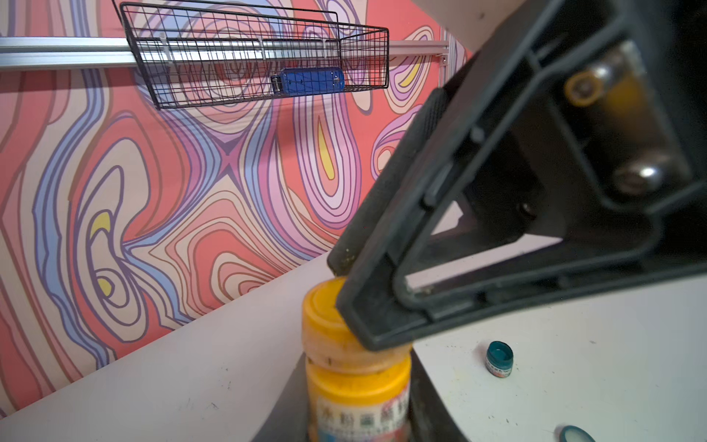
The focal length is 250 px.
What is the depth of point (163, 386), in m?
0.395
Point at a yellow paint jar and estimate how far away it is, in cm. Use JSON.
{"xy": [357, 379], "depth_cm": 6.5}
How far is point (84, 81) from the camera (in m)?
0.359
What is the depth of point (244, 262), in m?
0.567
